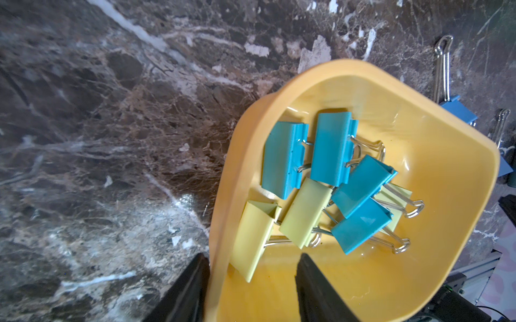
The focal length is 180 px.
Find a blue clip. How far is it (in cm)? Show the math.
Pixel: (283, 154)
Opposite edges: (278, 196), (288, 122)
Span in pixels = √((288 − 278)² + (196 − 122)²) = 75 px
Actual span ≈ 5.0 cm
Distance from the camera = focal length × actual span ÷ span in pixels = 180 × 5.0 ÷ 75 = 12.0 cm
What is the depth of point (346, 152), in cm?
14.2
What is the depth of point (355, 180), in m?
0.152
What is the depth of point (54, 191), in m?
0.103
